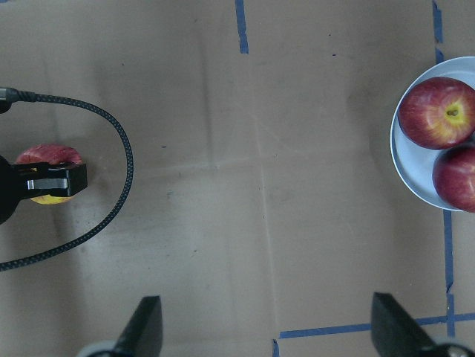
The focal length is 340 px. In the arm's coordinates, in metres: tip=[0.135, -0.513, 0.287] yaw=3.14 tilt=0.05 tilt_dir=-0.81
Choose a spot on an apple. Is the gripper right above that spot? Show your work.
Apple: at (436, 114)
Spot straight below the gripper: (257, 211)
Gap right in the image ≈ 0.187 m
Gap up in the image ≈ 0.110 m
Image right, in the arm's axes = (cos(yaw), sin(yaw)) = (cos(3.14), sin(3.14)) = (-1.000, 0.002)
Image up, in the arm's axes = (-sin(yaw), cos(yaw)) = (-0.002, -1.000)
Move = gap right × image right + gap up × image up = 0.187 × (-1.000, 0.002) + 0.110 × (-0.002, -1.000) = (-0.187, -0.110) m
New position = tip + move = (0.135, -0.513) + (-0.187, -0.110) = (-0.052, -0.623) m
Distance to move = √((-0.187)² + (-0.110)²) = 0.217 m
Lined up (within 0.02 m)? 0.217 ≥ 0.02, so no
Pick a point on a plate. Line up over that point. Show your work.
Plate: at (414, 160)
Spot straight below the gripper: (257, 211)
Gap right in the image ≈ 0.195 m
Gap up in the image ≈ 0.062 m
Image right, in the arm's axes = (cos(yaw), sin(yaw)) = (cos(3.14), sin(3.14)) = (-1.000, 0.002)
Image up, in the arm's axes = (-sin(yaw), cos(yaw)) = (-0.002, -1.000)
Move = gap right × image right + gap up × image up = 0.195 × (-1.000, 0.002) + 0.062 × (-0.002, -1.000) = (-0.195, -0.062) m
New position = tip + move = (0.135, -0.513) + (-0.195, -0.062) = (-0.060, -0.575) m
Distance to move = √((-0.195)² + (-0.062)²) = 0.205 m
Lined up already (within 0.02 m)? 0.205 ≥ 0.02, so no
